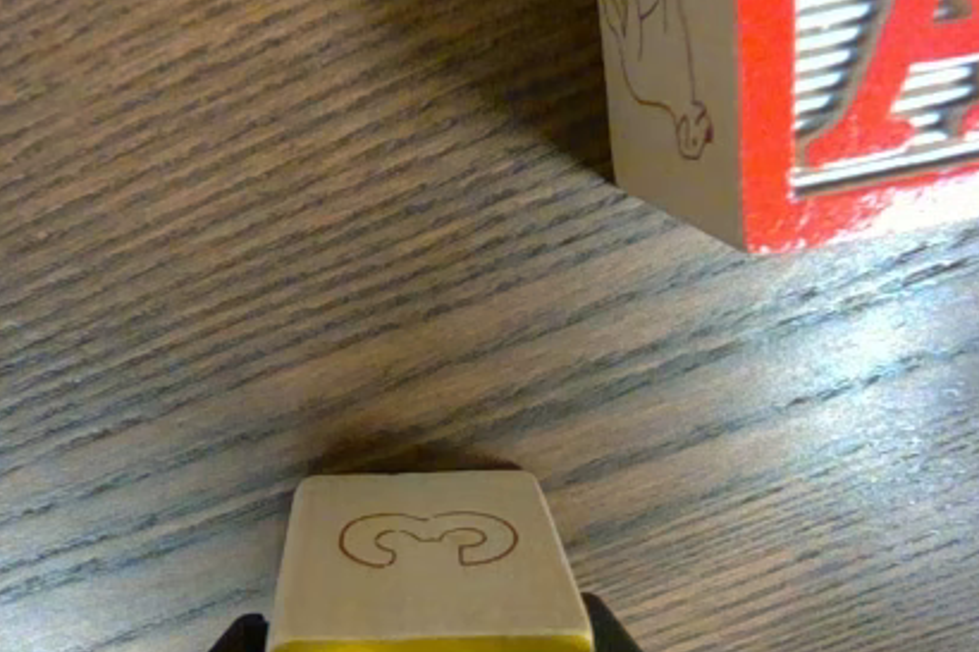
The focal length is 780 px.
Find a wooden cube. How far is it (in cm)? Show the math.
Pixel: (428, 648)
Edges: (268, 640), (590, 640)
Size in pixels = 590 - 268 = 322 px
Actual size ≈ 2.9 cm
Distance = focal length * actual size / size in pixels = 780 * 2.9 / 322 = 7.0 cm
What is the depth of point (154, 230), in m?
0.086
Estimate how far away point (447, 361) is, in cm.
9.2
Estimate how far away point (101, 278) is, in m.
0.087
